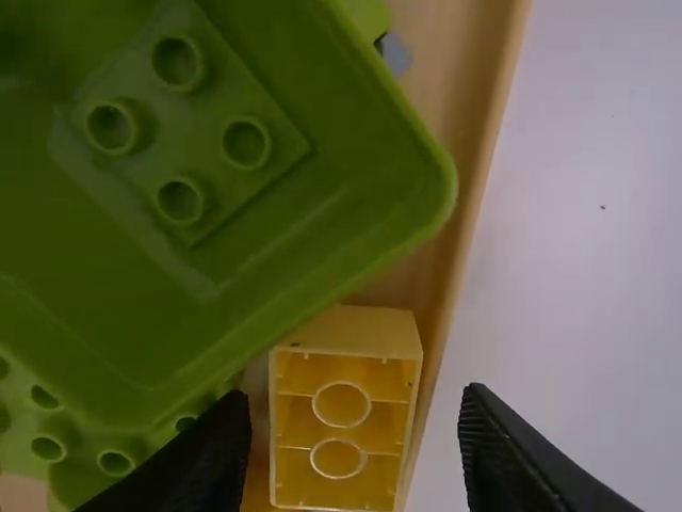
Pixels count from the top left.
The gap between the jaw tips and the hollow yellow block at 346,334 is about 1.8cm.
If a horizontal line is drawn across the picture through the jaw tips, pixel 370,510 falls below it.
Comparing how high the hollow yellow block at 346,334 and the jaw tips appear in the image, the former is higher.
